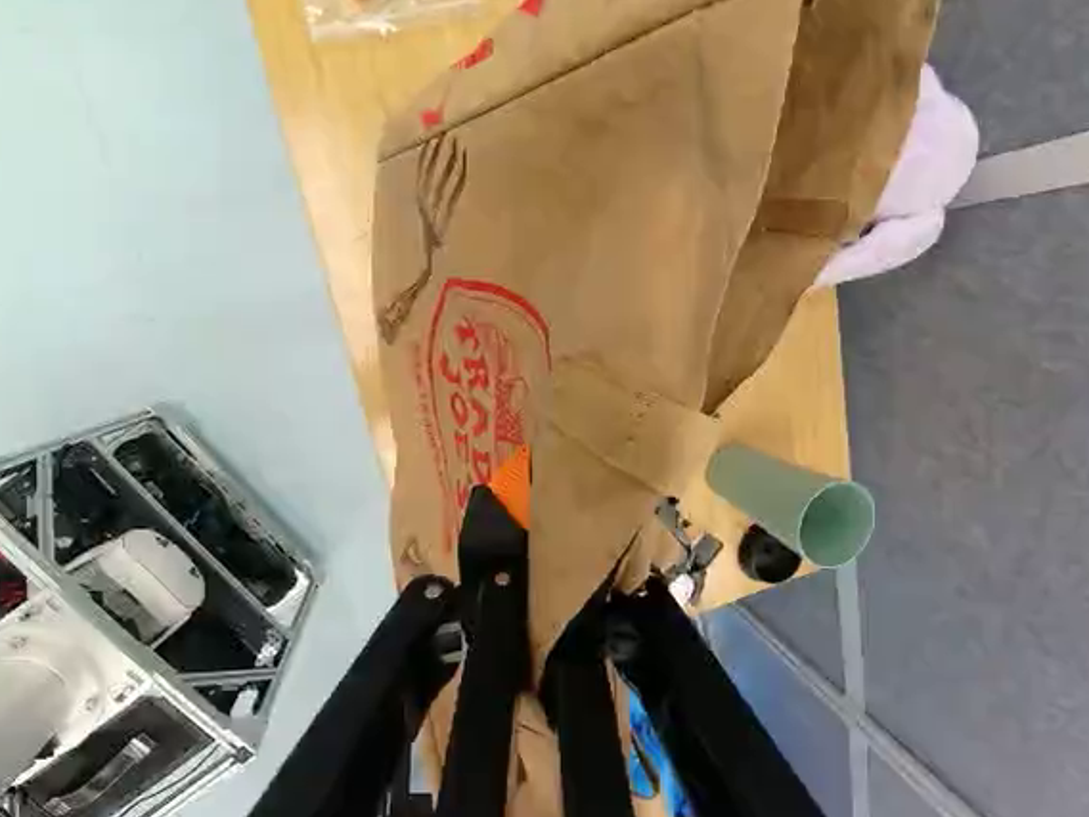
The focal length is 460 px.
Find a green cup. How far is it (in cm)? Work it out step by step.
Position in the image: (814, 529)
Edge pixels: (777, 537), (800, 466)
Size in the image = √((800 - 777)² + (537 - 466)²) = 75 px
Physical size ≈ 7.6 cm
Distance = focal length · physical size / size in the image = 460 · 7.6 / 75 = 46.6 cm
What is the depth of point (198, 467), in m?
0.992
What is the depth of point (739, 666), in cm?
124.8
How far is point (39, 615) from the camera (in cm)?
55.2
